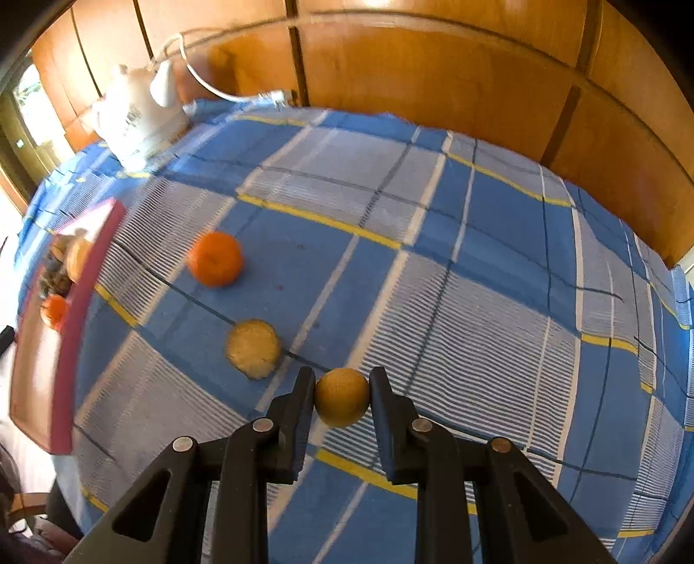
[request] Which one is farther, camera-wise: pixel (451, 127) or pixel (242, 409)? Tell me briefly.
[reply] Ranking pixel (451, 127) and pixel (242, 409) by depth, the farther comes out as pixel (451, 127).
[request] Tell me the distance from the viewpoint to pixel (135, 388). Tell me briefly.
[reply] The distance between the lens and pixel (135, 388) is 156 mm.
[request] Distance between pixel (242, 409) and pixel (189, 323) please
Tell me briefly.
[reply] The Euclidean distance from pixel (242, 409) to pixel (189, 323) measures 80 mm.
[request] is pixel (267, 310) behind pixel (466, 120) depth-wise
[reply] No.
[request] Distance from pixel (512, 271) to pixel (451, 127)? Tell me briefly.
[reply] In the real scene, pixel (451, 127) and pixel (512, 271) are separated by 248 mm, point to point.
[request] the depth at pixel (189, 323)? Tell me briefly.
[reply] Pixel (189, 323) sits 182 mm from the camera.
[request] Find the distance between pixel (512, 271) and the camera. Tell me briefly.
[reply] From the viewpoint of this photo, pixel (512, 271) is 188 mm away.
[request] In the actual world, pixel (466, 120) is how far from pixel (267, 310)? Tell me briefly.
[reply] As the crow flies, pixel (466, 120) to pixel (267, 310) is 355 mm.
